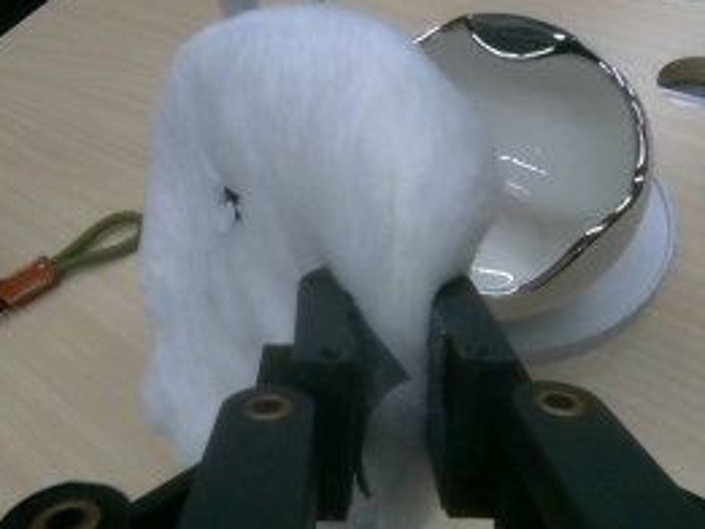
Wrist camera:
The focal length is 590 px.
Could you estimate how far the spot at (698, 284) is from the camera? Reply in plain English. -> Depth: 30.1 cm.
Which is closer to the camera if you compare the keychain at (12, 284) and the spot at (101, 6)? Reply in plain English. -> the keychain at (12, 284)
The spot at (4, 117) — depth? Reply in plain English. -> 45.8 cm.
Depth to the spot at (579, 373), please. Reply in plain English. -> Maybe 28.2 cm.
